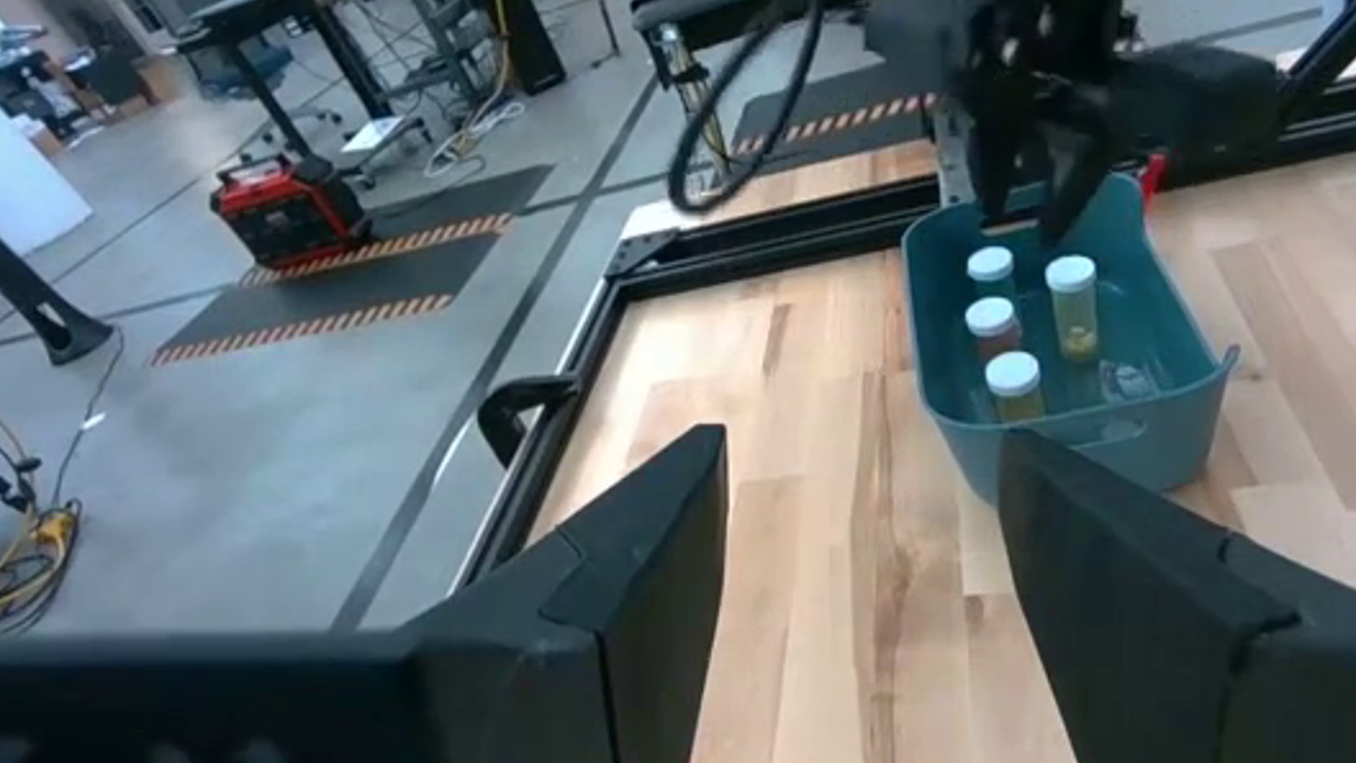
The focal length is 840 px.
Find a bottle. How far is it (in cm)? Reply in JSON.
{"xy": [1072, 271], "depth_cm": 48.2}
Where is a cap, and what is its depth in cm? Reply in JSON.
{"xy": [1015, 368], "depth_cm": 42.7}
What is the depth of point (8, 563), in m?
2.341
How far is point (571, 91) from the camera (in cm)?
436.5
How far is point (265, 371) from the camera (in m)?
2.868
